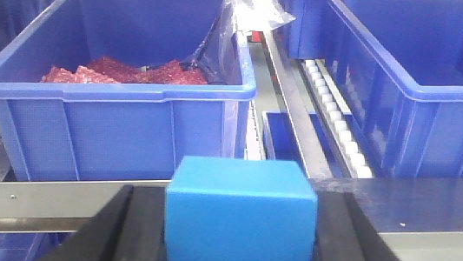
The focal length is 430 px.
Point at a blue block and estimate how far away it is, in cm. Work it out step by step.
Position in the image: (241, 216)
Endpoints: (166, 241), (311, 247)
Apparent span = sqrt((311 - 166)^2 + (247 - 241)^2) = 145 px
Physical span ≈ 3.3 cm
Distance from the camera = focal length * physical span / apparent span = 430 * 3.3 / 145 = 9.8 cm
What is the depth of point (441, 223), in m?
0.50
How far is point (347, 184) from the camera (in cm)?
57.4
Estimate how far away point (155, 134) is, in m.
0.57
